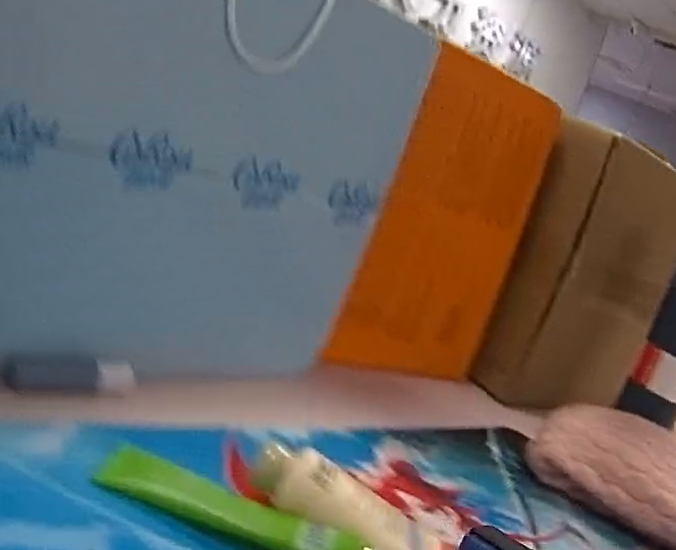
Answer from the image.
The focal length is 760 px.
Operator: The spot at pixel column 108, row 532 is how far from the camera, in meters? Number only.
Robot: 0.303
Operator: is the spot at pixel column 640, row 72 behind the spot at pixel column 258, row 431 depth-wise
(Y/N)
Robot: Y
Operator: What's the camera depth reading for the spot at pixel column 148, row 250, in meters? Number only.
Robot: 0.425
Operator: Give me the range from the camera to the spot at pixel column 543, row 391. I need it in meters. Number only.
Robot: 0.733
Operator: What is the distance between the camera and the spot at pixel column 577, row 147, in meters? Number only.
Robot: 0.684
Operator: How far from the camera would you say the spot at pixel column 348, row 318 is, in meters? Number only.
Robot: 0.629
